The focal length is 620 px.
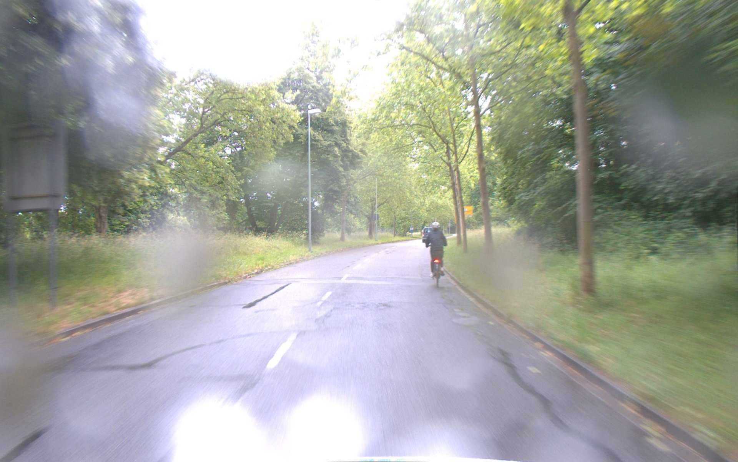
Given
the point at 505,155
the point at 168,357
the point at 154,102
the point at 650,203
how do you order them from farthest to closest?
the point at 505,155 → the point at 650,203 → the point at 154,102 → the point at 168,357

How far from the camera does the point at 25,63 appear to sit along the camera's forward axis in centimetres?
1019

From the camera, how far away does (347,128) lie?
1964 inches

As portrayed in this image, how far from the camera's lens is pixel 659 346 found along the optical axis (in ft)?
25.3

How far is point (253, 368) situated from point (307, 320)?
381cm

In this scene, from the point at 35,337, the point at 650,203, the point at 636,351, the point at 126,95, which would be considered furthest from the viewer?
the point at 650,203

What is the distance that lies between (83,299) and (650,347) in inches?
397

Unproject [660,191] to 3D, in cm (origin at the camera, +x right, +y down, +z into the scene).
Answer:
(962, -114, 2090)

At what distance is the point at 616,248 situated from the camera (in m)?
19.9

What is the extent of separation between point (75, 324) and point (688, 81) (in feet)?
33.8

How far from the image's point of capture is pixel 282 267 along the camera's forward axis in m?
27.3

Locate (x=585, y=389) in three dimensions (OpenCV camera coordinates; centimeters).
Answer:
(220, 160, 646)

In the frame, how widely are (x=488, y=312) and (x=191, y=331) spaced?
18.8ft

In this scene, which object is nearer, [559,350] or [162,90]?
[559,350]

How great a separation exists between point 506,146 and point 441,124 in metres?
9.33

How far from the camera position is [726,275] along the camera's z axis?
10278 millimetres

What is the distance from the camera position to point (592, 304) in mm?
10369

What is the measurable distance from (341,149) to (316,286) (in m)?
32.7

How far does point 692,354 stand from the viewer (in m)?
6.79

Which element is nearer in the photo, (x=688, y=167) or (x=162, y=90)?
(x=162, y=90)

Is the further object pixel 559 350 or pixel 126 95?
pixel 126 95

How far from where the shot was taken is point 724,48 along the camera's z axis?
712 cm

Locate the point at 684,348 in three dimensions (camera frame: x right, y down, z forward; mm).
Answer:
(3643, 1351, 7297)
